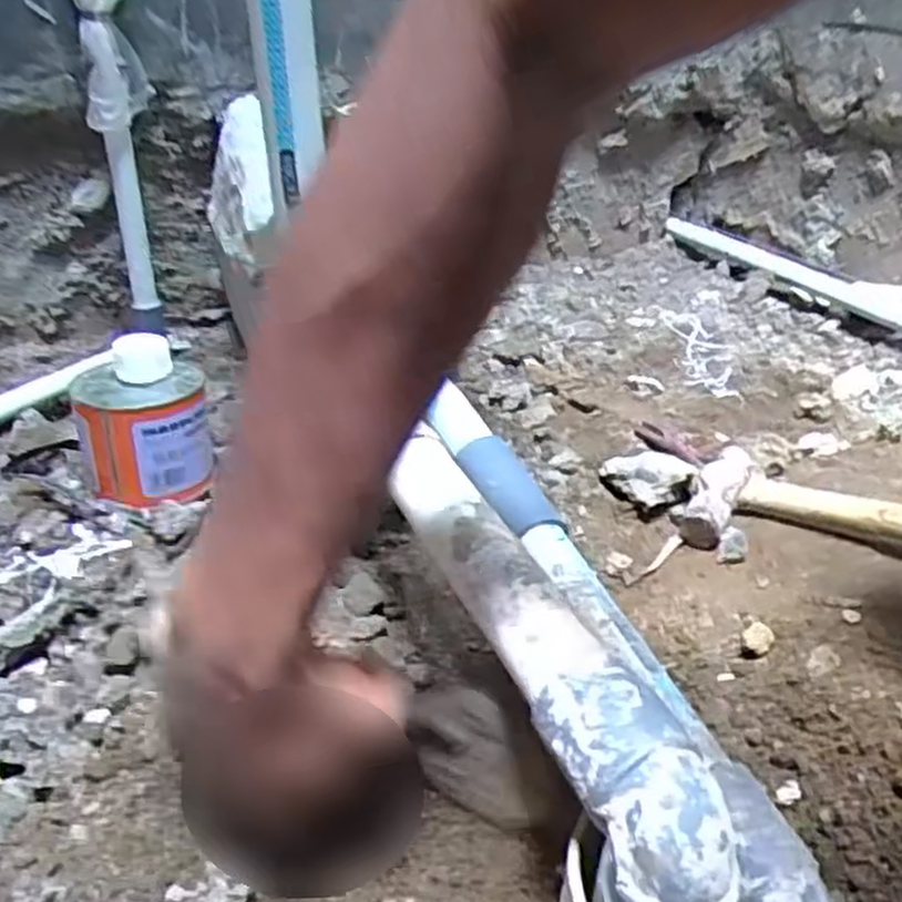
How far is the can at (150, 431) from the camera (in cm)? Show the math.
Endpoints: (141, 332), (141, 508)
Physical span: about 14.0 cm
Apparent span = 508 - 332 = 176 px
Focal length: about 860 px
Distance from the camera = focal length * physical span / apparent span = 860 * 14.0 / 176 = 68.4 cm
